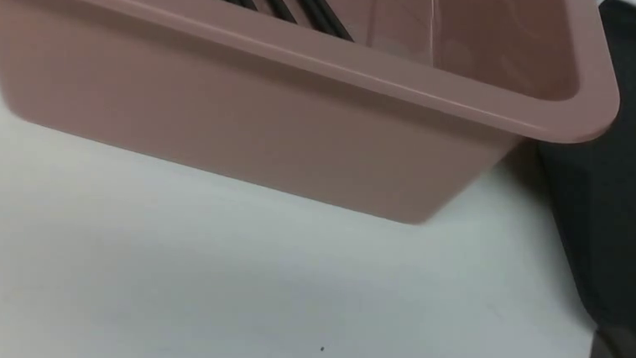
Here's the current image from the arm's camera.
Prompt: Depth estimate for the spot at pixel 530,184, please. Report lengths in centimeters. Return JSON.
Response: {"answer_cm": 32.8}

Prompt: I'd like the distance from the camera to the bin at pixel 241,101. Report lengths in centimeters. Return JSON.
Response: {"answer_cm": 23.5}

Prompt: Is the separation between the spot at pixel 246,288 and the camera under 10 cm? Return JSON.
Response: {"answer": false}

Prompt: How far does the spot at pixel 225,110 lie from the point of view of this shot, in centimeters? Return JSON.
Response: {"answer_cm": 24.1}

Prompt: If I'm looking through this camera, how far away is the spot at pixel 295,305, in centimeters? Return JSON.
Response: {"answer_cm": 24.9}

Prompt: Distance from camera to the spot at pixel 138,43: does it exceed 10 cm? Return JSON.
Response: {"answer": true}

